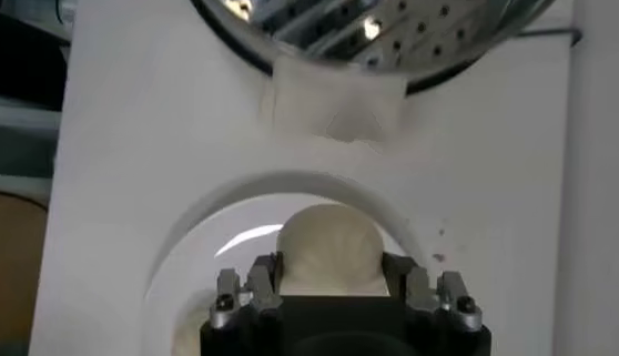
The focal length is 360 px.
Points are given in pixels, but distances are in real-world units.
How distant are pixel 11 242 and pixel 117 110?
103.4cm

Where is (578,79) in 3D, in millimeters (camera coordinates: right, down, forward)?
(337, -124, 444)

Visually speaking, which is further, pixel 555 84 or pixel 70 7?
pixel 70 7

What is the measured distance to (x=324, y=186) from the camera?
424 millimetres

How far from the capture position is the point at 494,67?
443 millimetres

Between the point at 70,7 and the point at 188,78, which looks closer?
the point at 188,78

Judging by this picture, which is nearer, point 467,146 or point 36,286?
point 467,146

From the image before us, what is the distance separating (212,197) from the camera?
41.6 centimetres

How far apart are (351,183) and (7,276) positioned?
123.5 cm

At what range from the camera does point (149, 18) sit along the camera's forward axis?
42.0 cm

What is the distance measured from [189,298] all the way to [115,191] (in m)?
0.146

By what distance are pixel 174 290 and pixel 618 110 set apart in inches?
22.28

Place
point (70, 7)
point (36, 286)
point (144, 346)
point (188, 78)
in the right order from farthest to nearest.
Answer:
point (36, 286) → point (70, 7) → point (188, 78) → point (144, 346)

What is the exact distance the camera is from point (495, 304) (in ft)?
1.421

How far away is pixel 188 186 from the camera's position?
1.362ft

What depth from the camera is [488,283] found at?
17.06 inches

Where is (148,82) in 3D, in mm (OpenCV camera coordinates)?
(-185, -109, 417)

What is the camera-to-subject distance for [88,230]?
40.7cm

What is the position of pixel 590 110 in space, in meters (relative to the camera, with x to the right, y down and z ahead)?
(0.350, -0.084, 0.441)

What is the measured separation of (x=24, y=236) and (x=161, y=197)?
1.021m

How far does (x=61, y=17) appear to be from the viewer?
0.954m

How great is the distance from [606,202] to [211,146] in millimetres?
480

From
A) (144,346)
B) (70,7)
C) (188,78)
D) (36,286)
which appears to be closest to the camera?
(144,346)
